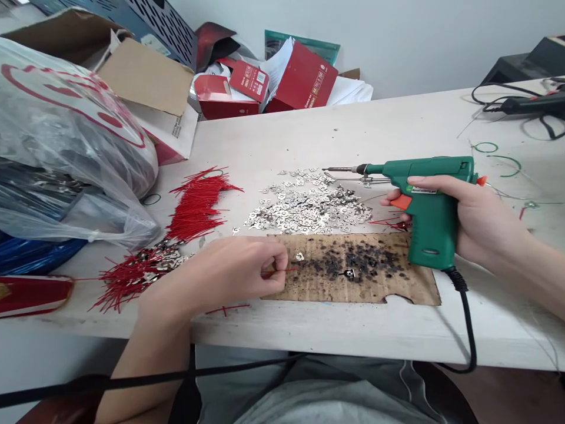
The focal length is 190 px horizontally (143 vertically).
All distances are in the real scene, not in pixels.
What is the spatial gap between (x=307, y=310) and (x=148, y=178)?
336mm

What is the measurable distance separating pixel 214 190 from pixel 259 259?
20.8 cm

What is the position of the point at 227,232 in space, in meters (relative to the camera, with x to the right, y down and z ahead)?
(-0.085, 0.043, 0.310)

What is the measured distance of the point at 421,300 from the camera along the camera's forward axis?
189mm

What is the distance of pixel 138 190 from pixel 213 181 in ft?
0.352

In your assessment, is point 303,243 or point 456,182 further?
point 303,243

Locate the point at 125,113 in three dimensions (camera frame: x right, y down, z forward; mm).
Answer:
(-225, -190, 302)

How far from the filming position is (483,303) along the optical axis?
0.179 m

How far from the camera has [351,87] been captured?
0.842 meters

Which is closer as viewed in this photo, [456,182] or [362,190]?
[456,182]

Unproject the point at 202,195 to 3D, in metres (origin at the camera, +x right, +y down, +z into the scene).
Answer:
(-0.134, -0.037, 0.338)

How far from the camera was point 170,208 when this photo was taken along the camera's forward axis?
14.52 inches

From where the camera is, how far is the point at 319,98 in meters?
0.803

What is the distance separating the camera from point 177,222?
0.329m

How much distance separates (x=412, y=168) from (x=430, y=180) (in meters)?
0.036

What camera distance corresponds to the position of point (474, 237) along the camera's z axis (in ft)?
0.502

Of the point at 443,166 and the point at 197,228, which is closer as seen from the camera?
the point at 443,166

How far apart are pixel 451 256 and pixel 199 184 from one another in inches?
15.16

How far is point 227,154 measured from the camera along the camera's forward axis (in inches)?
16.44

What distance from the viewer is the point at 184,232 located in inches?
12.72

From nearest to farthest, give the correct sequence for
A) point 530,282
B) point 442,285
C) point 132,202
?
point 530,282, point 442,285, point 132,202

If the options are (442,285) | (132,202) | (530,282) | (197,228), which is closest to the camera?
(530,282)

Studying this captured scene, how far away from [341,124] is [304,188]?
0.744 feet
